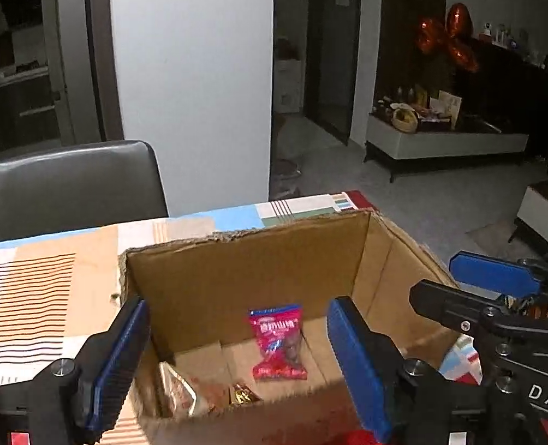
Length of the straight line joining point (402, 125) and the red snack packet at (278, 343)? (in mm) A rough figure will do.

2099 millimetres

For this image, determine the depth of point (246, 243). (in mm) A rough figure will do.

278 millimetres

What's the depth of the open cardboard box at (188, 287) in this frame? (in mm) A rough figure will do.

282 millimetres

